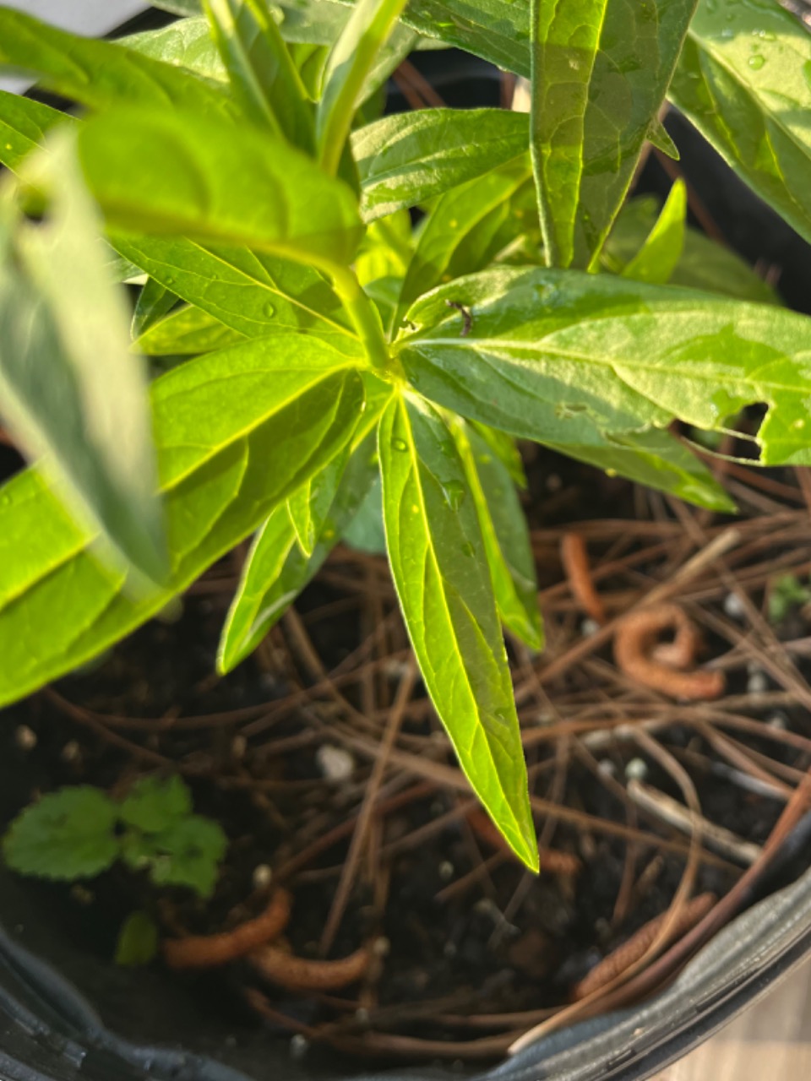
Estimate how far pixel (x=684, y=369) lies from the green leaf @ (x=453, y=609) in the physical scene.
61mm
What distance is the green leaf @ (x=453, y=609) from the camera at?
224mm
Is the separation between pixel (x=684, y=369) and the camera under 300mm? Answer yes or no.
yes
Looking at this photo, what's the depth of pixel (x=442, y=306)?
231mm
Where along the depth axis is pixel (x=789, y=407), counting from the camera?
196mm
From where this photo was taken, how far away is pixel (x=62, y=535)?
183mm
